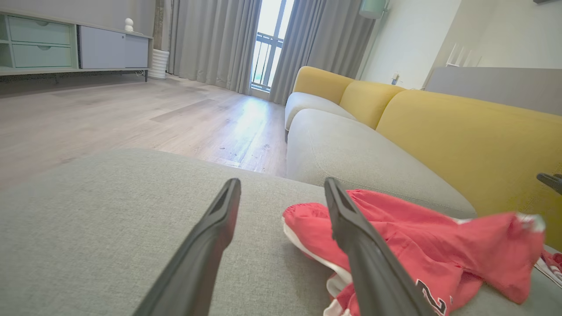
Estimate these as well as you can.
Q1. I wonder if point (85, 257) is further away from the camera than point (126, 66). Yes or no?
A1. No.

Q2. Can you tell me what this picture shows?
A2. A gripper's view of a living room, with a red garment lying on a grey and yellow sofa, a wooden floor, grey curtains by a window and a low cabinet in the background.

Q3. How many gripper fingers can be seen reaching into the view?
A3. Two dark gripper fingers reach into the view.

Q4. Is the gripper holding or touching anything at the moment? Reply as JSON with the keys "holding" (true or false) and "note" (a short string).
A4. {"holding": false, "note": "The jaws are open with nothing clearly gripped between them; one finger overlaps a piece of fabric in the view, but contact isn't clear."}

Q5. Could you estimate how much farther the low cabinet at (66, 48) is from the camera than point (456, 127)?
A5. 1.8 feet.

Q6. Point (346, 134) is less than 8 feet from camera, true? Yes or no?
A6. Yes.

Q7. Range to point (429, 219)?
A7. 1.1 feet.

